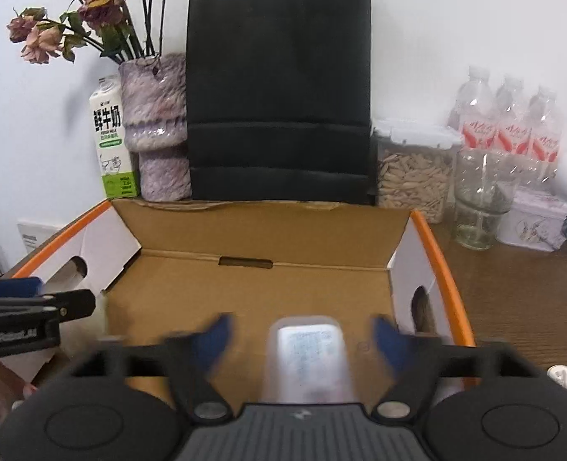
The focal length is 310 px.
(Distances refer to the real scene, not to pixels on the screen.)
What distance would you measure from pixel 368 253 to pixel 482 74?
1.049 feet

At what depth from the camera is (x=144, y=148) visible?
1.449 feet

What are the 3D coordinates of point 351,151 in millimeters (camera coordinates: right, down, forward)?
(84, -99, 374)

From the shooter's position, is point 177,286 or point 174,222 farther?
point 174,222

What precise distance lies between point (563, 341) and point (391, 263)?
7.89 inches

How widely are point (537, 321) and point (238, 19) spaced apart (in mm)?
494

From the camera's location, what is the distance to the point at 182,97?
435 millimetres

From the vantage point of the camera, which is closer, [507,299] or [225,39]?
[507,299]

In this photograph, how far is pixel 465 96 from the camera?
1.214 feet

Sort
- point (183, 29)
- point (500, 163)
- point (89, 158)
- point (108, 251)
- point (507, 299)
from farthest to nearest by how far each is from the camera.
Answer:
1. point (89, 158)
2. point (183, 29)
3. point (500, 163)
4. point (108, 251)
5. point (507, 299)

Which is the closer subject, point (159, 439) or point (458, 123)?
point (159, 439)

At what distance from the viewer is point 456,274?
298mm

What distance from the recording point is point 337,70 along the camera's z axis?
333 mm

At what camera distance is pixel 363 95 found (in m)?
0.34

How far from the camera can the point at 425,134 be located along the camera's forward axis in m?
0.34

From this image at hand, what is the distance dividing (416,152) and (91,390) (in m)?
0.39

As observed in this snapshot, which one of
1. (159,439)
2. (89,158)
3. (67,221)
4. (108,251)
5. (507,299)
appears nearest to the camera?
(159,439)

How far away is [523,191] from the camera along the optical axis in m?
0.35

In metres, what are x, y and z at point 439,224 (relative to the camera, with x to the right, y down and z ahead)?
(0.217, -0.010, 0.395)

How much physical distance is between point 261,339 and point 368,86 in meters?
0.29

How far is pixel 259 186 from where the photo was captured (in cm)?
43.3

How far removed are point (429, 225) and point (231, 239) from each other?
0.873 feet

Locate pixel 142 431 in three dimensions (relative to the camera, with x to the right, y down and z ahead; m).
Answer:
(-0.027, 0.037, 0.045)
